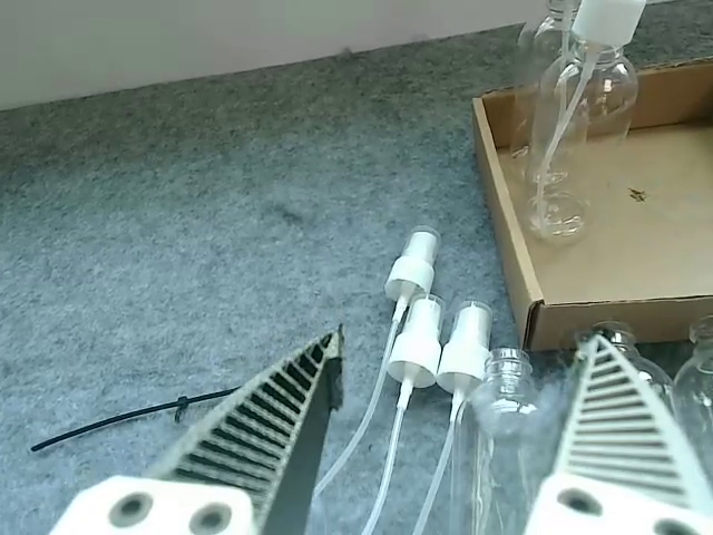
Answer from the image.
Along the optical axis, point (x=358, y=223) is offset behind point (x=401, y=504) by 10.1 cm.
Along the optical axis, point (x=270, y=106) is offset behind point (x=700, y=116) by 9.3 cm.
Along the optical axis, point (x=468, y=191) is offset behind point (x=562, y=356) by 7.6 cm.
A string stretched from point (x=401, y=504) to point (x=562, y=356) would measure 9.8 cm.
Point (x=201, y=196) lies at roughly 34.5 cm from the camera.
